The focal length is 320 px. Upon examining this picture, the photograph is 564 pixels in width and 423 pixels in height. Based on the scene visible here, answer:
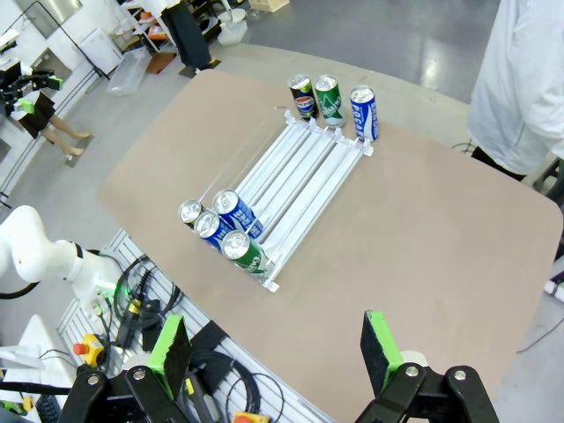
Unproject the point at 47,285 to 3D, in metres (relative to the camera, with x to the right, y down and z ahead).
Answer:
(-1.983, 0.552, 2.155)

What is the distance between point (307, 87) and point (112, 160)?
7.837 ft

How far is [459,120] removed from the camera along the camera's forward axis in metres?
1.659

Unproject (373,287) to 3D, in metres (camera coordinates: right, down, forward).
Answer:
(0.168, 0.125, 0.572)

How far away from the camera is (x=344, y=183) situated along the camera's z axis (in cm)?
68.2

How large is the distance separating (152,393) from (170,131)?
97.8 centimetres

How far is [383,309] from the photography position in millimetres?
550

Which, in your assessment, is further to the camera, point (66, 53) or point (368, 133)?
point (66, 53)

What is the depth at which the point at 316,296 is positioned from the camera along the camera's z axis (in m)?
0.599

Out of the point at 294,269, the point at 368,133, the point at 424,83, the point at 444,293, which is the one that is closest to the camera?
the point at 444,293

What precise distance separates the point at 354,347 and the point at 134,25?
3803mm

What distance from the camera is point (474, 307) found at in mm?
495

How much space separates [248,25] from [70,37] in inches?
92.70

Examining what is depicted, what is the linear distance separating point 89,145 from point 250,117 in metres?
2.711

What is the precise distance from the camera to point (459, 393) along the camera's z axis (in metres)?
0.075

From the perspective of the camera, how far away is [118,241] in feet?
3.357

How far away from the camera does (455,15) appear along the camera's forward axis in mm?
2080

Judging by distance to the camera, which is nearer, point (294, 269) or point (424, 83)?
point (294, 269)

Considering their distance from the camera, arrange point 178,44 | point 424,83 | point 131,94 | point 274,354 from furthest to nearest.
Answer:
1. point 131,94
2. point 178,44
3. point 424,83
4. point 274,354

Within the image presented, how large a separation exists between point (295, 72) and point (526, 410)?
100.66 inches

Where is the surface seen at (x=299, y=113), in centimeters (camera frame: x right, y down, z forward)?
(4.4, -28.0, 80.9)

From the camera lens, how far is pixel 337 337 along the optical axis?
1.818 feet

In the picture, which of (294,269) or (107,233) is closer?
(294,269)
